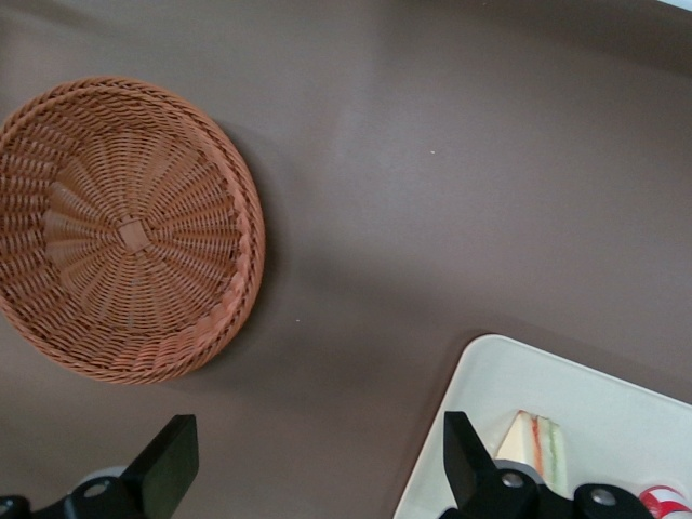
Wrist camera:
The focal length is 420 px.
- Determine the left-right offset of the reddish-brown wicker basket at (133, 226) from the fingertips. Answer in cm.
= left 21.4
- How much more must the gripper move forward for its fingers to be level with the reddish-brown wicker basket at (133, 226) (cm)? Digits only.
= 29.0
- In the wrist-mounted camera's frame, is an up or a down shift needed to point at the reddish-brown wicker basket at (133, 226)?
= up
